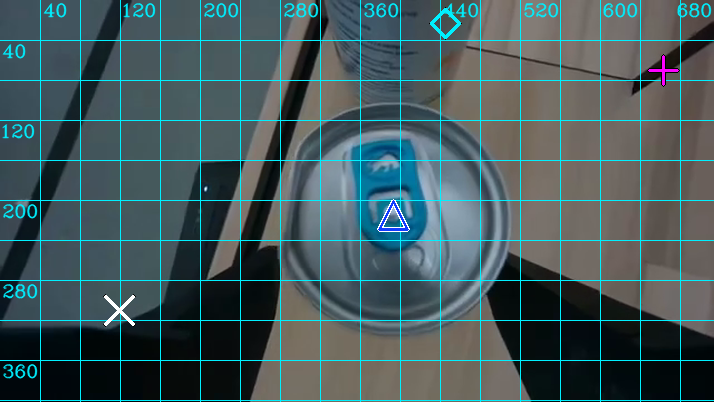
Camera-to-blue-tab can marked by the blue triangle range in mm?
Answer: 77
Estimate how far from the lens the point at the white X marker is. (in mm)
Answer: 1088
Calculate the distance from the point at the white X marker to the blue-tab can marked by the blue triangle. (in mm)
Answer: 1293
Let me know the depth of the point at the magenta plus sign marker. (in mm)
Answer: 197
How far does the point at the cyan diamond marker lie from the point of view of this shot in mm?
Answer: 109
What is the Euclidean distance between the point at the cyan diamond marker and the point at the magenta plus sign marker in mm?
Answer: 167
